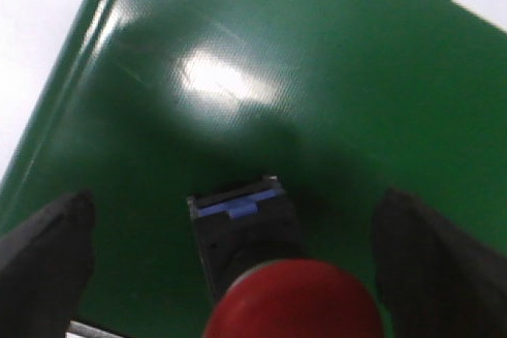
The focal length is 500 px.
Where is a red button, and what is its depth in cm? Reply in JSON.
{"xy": [300, 319], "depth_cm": 10.3}
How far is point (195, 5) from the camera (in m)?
0.161
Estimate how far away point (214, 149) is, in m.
0.168
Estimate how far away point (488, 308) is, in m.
0.075
